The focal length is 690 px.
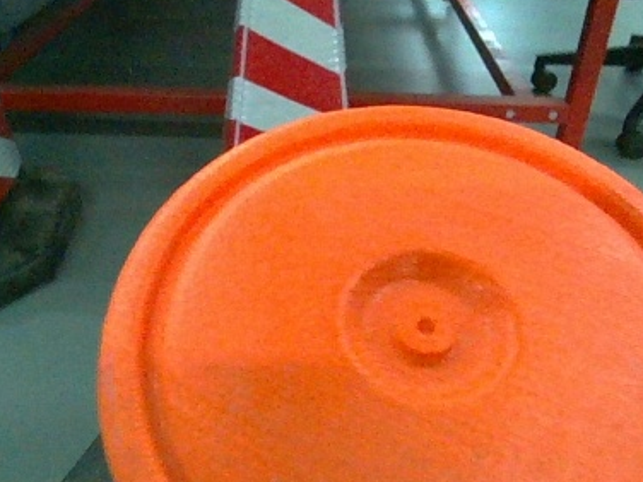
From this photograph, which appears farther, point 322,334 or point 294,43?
point 294,43

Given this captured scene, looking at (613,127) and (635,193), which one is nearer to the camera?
(635,193)

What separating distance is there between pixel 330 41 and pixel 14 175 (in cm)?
55.4

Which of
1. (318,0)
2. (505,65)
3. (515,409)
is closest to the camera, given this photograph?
(515,409)

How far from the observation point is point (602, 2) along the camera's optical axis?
119.0 cm

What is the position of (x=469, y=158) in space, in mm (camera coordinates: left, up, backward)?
(-14, 8, -68)

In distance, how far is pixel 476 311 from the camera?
66 mm

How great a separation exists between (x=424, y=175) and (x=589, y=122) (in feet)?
5.487

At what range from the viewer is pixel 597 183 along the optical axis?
0.221 feet

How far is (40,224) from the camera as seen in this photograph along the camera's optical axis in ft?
3.496

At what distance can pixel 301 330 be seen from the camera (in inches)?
2.59

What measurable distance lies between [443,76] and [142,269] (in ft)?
6.094

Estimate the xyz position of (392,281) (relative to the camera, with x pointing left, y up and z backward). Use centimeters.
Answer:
(-0.7, -0.4, -6.6)

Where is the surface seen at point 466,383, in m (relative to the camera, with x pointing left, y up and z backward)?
(-0.013, -0.013, -0.065)

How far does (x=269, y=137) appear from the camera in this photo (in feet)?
0.225

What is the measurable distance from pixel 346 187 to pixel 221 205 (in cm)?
1.2

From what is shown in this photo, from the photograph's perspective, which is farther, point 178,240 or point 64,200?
point 64,200

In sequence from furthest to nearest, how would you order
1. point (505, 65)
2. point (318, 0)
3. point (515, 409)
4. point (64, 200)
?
point (505, 65) > point (64, 200) > point (318, 0) > point (515, 409)

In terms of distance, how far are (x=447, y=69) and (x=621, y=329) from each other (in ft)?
6.229

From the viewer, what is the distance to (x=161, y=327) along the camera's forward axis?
0.064 m

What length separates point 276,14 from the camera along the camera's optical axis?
0.902m

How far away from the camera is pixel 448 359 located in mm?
65
